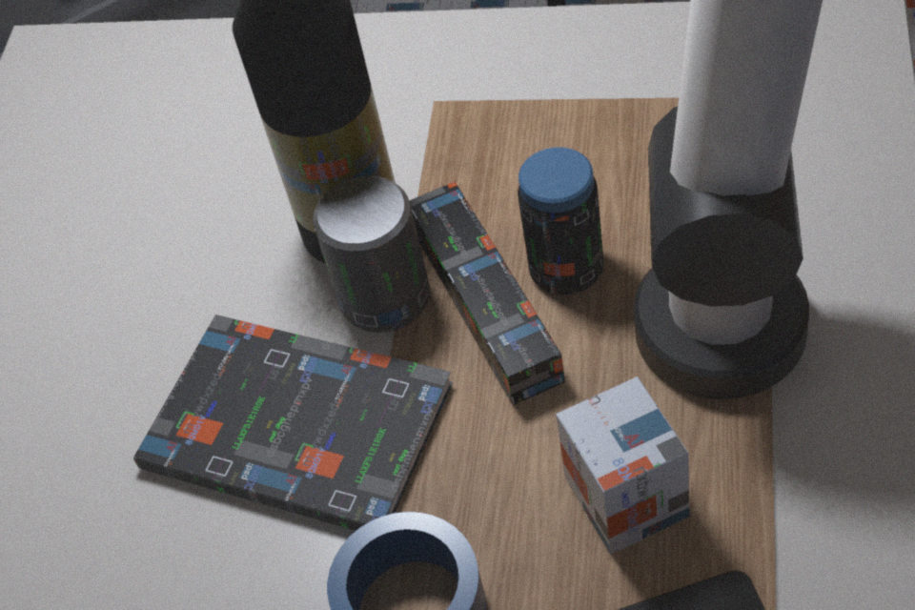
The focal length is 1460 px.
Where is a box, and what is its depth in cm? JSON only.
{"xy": [624, 464], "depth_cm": 95.5}
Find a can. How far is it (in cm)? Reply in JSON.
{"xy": [373, 253], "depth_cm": 107.6}
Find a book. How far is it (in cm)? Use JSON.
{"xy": [295, 422], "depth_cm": 109.8}
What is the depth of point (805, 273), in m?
1.141
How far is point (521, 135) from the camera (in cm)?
126.8
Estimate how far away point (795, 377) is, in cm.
108.4
